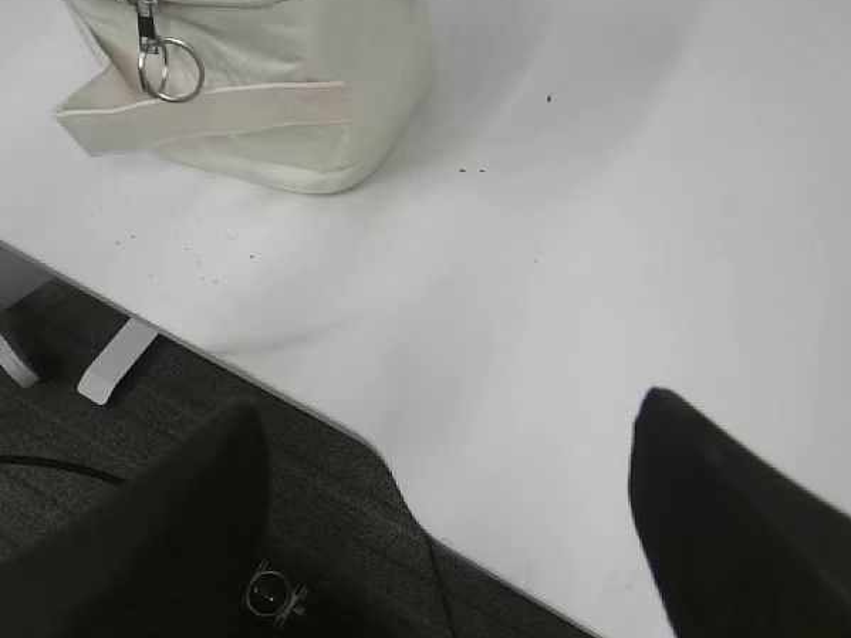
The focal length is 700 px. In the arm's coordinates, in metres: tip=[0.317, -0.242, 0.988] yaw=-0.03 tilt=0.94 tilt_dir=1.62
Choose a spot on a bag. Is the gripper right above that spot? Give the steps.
Bag: pixel (279, 88)
Going straight down, the gripper lands at: (493, 593)
Gap right in the image ≈ -0.086 m
Gap up in the image ≈ 0.211 m
Image right, in the arm's axes = (cos(yaw), sin(yaw)) = (cos(-0.03), sin(-0.03)) = (1.000, -0.030)
Image up, in the arm's axes = (-sin(yaw), cos(yaw)) = (0.030, 1.000)
Move = gap right · image right + gap up · image up = -0.086 · (1.000, -0.030) + 0.211 · (0.030, 1.000) = (-0.080, 0.214) m
Goal = tip + move = (0.317, -0.242) + (-0.080, 0.214) = (0.237, -0.028) m
Distance to move = √((-0.080)² + 0.214²) = 0.228 m
Lined up (within 0.02 m)? 0.228 ≥ 0.02, so no
